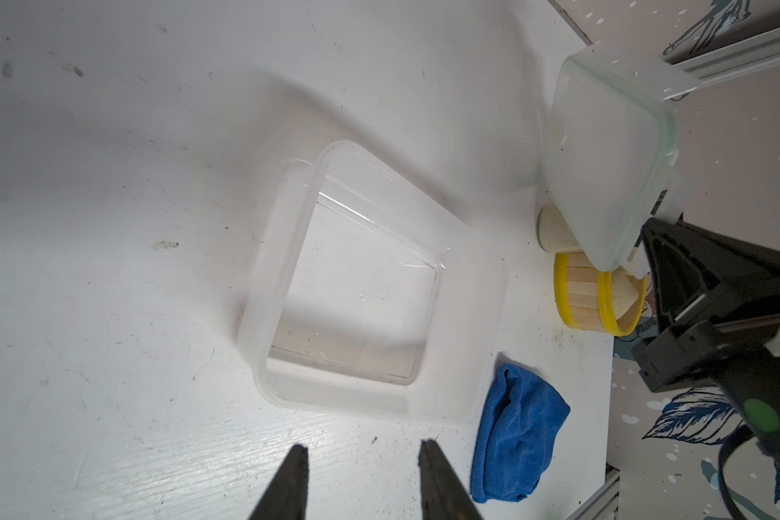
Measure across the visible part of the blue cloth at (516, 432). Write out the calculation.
True span ≈ 14.8 cm
Edges: (491, 498), (538, 377)
Span in the image = √((538 − 491)² + (498 − 377)²) = 130 px
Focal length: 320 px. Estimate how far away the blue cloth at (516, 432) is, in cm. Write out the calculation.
Depth = focal length × true span / span in the image = 320 × 14.8 / 130 = 36.4 cm
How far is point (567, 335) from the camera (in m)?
0.490
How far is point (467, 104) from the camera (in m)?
0.331
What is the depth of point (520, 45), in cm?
38.4
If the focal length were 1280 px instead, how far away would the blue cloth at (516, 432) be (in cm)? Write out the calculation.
Depth = focal length × true span / span in the image = 1280 × 14.8 / 130 = 145.7 cm
